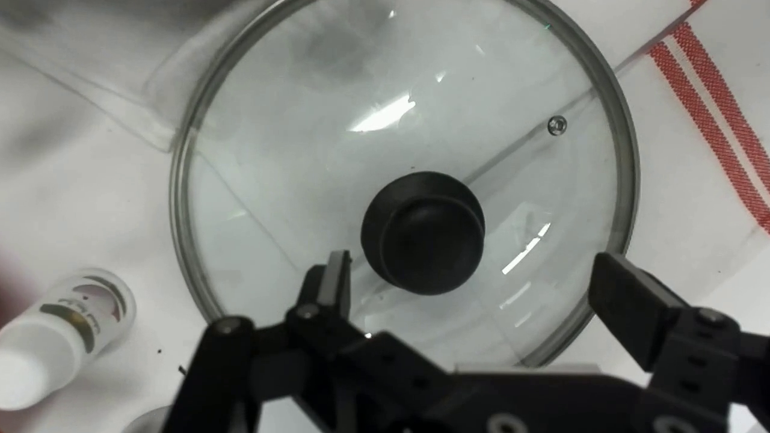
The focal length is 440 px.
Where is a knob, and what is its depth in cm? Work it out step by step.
Pixel: (432, 245)
Edges: (406, 290), (441, 173)
Span in the image = √((441 - 406)² + (290 - 173)²) = 122 px
Real span ≈ 5.6 cm
Depth = focal length × real span / span in the image = 440 × 5.6 / 122 = 20.2 cm
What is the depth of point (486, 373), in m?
0.098
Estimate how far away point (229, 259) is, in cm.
24.7
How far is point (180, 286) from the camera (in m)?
0.253
